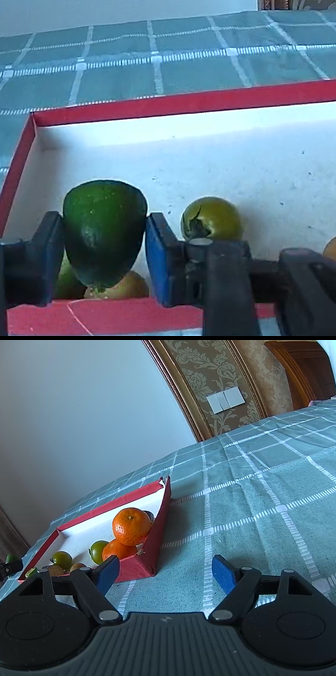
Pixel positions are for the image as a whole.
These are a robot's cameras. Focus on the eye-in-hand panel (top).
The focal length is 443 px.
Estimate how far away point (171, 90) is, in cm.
43.7
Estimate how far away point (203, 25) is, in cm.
61.6
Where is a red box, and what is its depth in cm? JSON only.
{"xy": [237, 99], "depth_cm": 34.0}
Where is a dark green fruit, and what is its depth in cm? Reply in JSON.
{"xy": [104, 236], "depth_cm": 14.5}
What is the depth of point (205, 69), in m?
0.474
